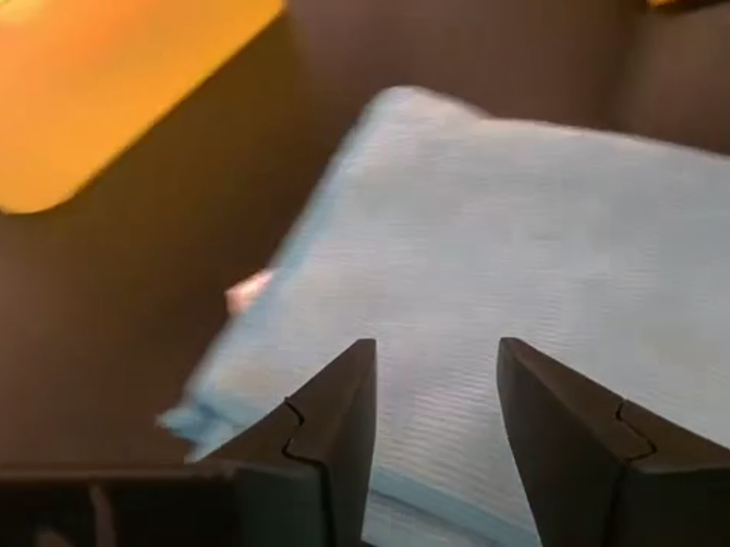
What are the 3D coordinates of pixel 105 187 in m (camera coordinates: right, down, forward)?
(-0.107, -0.036, 0.210)

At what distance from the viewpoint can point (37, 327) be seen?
0.17m

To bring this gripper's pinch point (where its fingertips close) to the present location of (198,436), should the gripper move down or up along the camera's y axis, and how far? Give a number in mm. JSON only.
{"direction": "down", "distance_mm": 28}

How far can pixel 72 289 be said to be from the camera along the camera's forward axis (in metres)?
0.18

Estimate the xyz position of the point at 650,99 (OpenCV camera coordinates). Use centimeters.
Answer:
(12.3, -7.5, 20.4)

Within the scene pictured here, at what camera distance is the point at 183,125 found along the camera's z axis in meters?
0.23

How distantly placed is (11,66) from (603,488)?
0.20 m

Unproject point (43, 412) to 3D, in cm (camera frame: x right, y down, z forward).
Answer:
(-9.9, 4.3, 15.7)

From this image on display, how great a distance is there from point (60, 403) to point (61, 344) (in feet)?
0.07

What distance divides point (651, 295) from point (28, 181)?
0.23m

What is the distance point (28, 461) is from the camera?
0.488 feet

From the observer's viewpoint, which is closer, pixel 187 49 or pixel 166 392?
pixel 166 392

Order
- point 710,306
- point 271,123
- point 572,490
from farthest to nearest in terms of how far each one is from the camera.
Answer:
point 271,123 → point 710,306 → point 572,490

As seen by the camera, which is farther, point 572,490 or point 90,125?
point 90,125

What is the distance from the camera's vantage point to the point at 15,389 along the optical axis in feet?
0.53

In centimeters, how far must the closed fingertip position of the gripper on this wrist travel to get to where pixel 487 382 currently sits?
4.2

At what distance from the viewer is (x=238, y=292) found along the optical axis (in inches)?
6.82

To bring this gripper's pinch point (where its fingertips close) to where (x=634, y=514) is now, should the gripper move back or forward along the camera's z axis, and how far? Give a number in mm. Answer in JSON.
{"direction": "back", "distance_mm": 54}

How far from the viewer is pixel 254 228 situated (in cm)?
18.9

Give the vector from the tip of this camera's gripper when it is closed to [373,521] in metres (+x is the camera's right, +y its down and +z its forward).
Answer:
(-0.015, 0.046, 0.021)

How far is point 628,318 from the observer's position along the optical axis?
14.9 cm

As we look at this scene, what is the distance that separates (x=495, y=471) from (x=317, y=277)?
0.273 feet

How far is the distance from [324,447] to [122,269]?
151mm

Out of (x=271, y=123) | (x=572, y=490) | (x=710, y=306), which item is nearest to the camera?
(x=572, y=490)

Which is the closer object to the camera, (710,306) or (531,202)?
(710,306)

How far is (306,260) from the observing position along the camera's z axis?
6.87 inches

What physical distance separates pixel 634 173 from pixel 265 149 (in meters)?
0.15
